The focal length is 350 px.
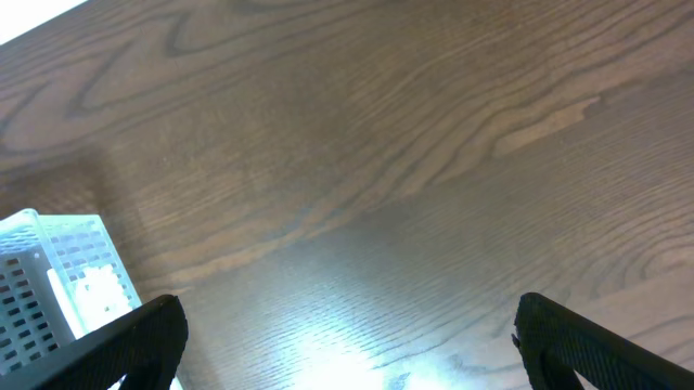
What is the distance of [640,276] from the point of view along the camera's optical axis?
1.197 ft

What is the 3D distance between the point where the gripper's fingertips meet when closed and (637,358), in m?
0.06

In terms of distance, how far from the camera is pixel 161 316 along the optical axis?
0.276 ft

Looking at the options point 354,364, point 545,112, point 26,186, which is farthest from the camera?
point 26,186

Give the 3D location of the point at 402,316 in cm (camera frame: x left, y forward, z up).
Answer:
(-6.5, 38.7, -13.6)

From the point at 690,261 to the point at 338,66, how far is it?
0.42 metres

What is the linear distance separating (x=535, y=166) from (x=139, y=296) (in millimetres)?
470

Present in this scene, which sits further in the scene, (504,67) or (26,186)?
(26,186)

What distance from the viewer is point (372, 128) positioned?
15.08 inches

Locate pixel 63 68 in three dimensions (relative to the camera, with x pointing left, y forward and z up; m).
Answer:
(0.330, 0.411, 0.147)

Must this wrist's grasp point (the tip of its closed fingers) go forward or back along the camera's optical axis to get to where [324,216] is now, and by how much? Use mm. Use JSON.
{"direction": "forward", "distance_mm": 296}

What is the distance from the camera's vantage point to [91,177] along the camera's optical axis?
0.41 meters

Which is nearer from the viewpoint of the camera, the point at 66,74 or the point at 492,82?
the point at 492,82

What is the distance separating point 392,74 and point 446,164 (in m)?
0.11

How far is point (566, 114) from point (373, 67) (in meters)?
0.21

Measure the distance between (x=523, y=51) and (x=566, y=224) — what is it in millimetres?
189

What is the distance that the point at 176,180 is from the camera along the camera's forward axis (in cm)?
40.4

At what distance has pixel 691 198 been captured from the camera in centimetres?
35.8

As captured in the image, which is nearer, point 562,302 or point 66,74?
point 562,302

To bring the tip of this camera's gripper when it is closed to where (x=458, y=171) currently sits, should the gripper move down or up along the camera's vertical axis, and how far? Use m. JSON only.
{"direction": "up", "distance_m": 0.058}

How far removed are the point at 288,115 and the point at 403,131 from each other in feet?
0.42

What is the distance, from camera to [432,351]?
0.39 m

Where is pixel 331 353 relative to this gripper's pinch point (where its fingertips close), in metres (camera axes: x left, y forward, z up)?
(0.014, 0.301, -0.146)

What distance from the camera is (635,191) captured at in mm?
362

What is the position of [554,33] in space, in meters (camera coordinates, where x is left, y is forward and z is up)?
(-0.220, 0.364, 0.168)

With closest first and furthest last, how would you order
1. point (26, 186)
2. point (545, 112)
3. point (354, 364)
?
point (545, 112) → point (354, 364) → point (26, 186)

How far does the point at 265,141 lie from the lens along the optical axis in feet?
1.29
